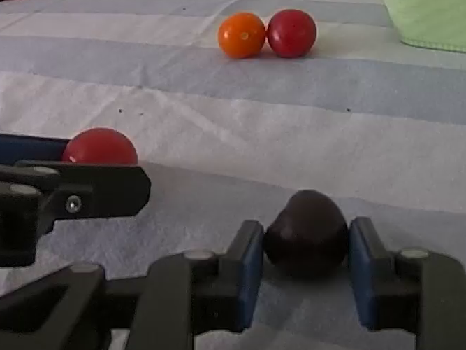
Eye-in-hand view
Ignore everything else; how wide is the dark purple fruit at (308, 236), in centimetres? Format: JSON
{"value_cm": 2.2}
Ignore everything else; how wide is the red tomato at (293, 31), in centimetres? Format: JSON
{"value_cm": 2.8}
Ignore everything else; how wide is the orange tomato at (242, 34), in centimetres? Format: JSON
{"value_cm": 2.8}
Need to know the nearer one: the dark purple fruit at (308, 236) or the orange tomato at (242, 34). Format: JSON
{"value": "dark purple fruit"}
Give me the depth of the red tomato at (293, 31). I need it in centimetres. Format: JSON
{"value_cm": 29.6}
